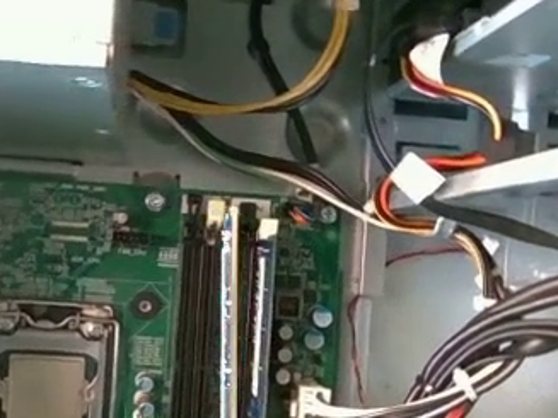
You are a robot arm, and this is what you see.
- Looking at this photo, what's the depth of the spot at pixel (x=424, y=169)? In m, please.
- I'd estimate 0.217 m.
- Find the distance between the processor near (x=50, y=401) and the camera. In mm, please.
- That's 256 mm.
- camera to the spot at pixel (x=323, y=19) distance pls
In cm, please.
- Around 30.9 cm.
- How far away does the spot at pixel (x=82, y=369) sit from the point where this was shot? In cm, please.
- The camera is 26.0 cm from the spot at pixel (x=82, y=369).
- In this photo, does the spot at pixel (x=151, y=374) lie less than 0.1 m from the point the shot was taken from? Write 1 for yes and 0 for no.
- 0
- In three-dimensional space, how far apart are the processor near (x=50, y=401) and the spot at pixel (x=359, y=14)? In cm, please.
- Approximately 21.2 cm.
